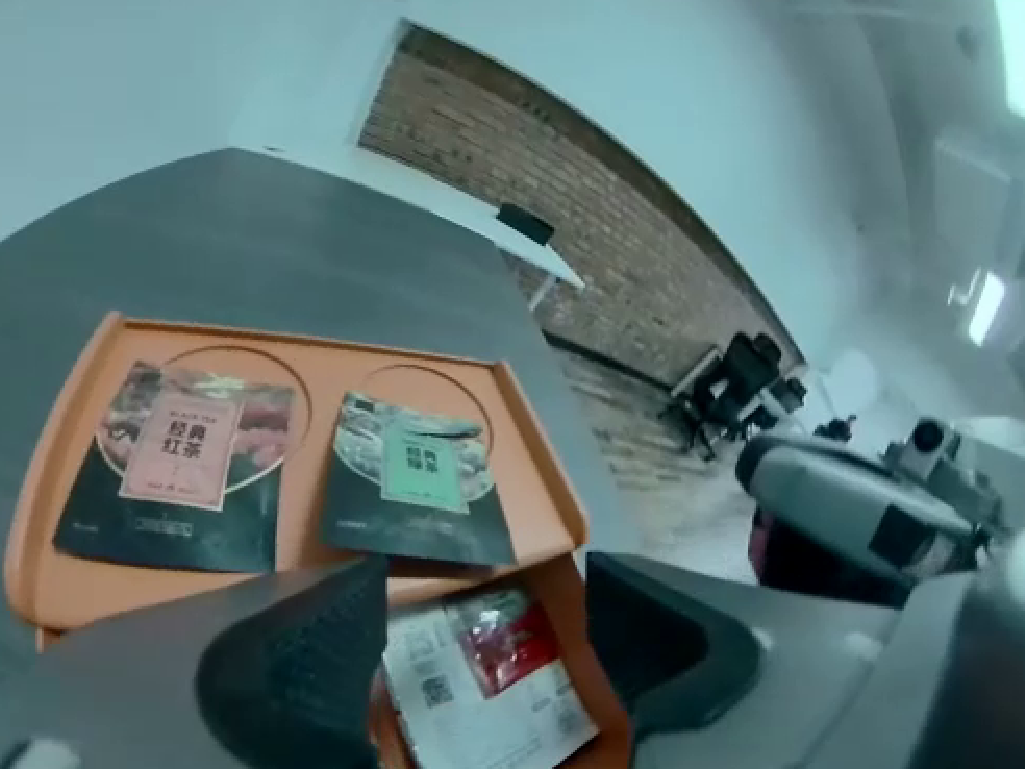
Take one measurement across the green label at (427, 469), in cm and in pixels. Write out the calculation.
Real span: about 3.5 cm
Endpoints: (383, 462), (459, 475)
Span in the image = sqrt((459 - 383)^2 + (475 - 462)^2) = 77 px
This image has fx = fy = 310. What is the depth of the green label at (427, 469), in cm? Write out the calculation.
Distance from the camera = focal length * real span / span in the image = 310 * 3.5 / 77 = 14.1 cm
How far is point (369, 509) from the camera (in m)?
0.113
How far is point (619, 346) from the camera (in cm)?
235.7
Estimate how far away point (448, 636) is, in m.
0.140
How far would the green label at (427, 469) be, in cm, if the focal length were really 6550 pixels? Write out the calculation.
Distance from the camera = focal length * real span / span in the image = 6550 * 3.5 / 77 = 297.7 cm
